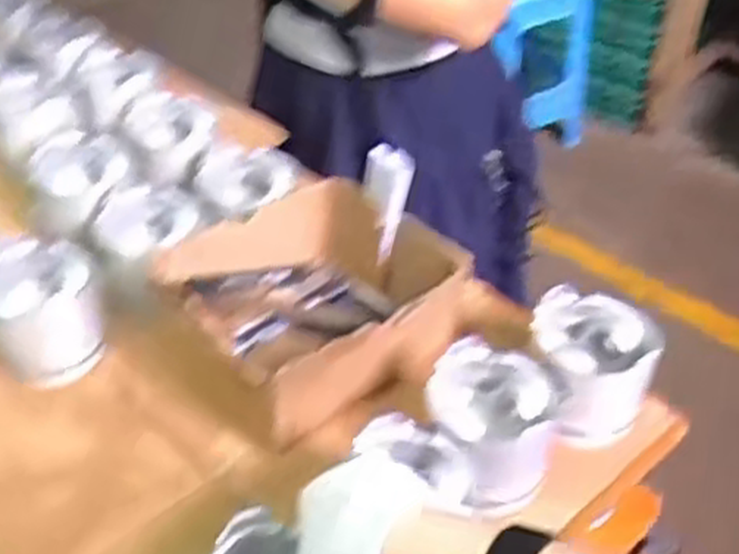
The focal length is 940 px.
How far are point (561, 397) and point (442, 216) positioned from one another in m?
0.523

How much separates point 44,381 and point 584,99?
1.949 m

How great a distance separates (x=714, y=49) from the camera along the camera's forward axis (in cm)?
240.2

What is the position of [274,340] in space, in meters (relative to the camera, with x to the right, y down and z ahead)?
(-0.079, 0.052, 0.775)

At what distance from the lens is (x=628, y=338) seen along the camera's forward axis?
2.425 ft

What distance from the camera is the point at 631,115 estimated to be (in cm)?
247.7

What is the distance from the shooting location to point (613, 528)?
0.810m

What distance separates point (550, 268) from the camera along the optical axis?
2.110 meters

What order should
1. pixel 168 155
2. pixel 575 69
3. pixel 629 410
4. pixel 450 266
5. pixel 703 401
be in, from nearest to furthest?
pixel 629 410 < pixel 450 266 < pixel 168 155 < pixel 703 401 < pixel 575 69

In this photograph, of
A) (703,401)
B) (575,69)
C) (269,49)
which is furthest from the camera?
(575,69)

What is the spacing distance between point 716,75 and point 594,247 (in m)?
0.610

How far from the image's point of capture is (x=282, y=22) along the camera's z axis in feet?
3.302

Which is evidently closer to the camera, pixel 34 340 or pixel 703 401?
pixel 34 340

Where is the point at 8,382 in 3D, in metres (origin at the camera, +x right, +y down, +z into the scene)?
(-0.277, 0.081, 0.708)

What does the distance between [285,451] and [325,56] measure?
1.567 feet

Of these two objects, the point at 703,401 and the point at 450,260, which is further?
the point at 703,401

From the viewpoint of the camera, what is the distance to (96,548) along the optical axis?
614 millimetres

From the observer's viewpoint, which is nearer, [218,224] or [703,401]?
[218,224]

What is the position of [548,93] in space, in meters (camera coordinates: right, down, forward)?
(0.438, -0.451, 2.355)

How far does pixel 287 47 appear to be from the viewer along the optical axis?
1028 millimetres

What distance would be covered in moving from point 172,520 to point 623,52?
6.701ft

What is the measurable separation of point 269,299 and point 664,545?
0.424 m

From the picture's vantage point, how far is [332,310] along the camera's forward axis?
77.8cm
